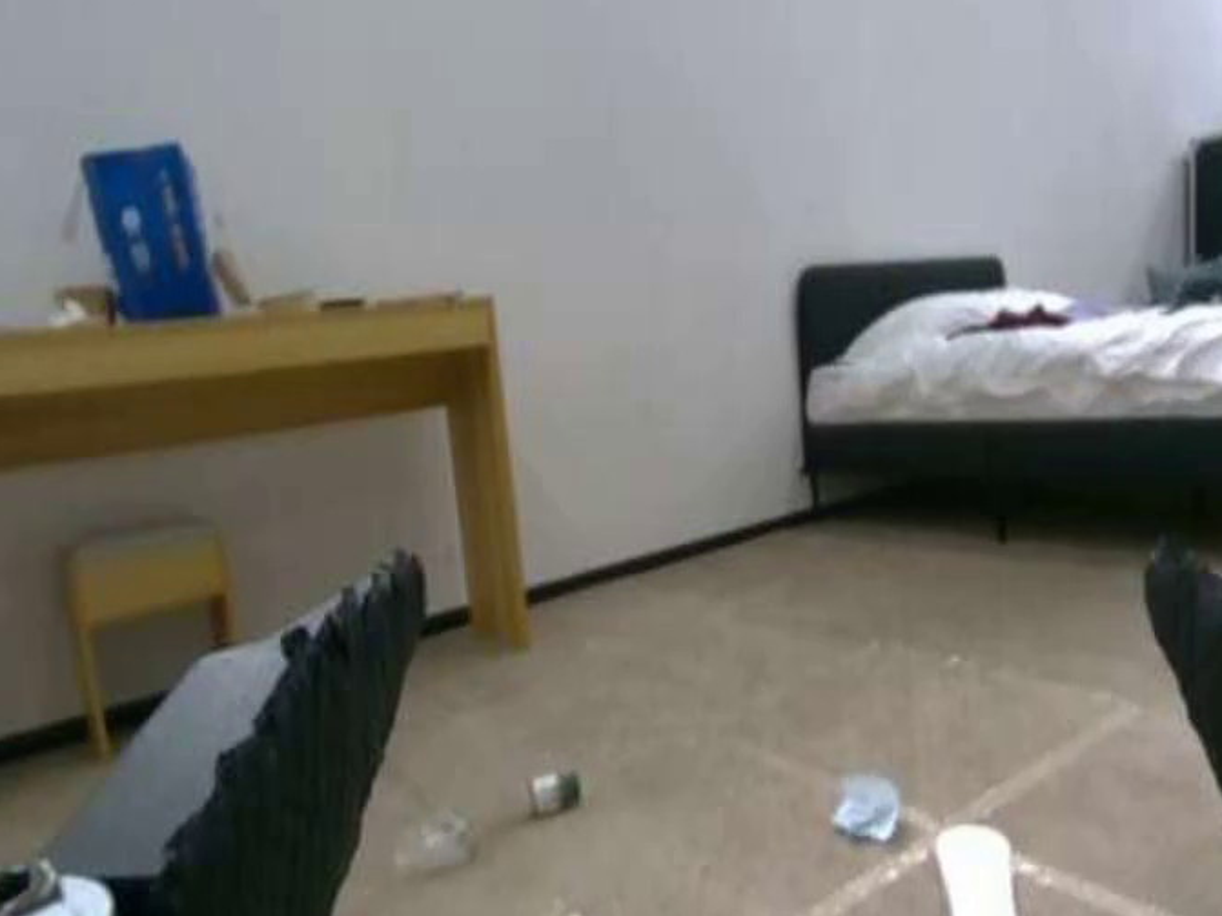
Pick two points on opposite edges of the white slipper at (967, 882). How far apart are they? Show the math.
True span: about 9.5 cm
Edge pixels: (943, 885), (1012, 879)
Span in pixels = sqrt((1012 - 943)^2 + (885 - 879)^2) = 69 px
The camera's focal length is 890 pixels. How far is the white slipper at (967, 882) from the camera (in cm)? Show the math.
Distance = focal length * true span / span in pixels = 890 * 9.5 / 69 = 122.5 cm
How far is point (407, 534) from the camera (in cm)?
281.9
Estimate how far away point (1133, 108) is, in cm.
512.8
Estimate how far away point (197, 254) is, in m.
2.069
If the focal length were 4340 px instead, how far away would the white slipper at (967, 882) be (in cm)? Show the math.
Distance = focal length * true span / span in pixels = 4340 * 9.5 / 69 = 597.5 cm
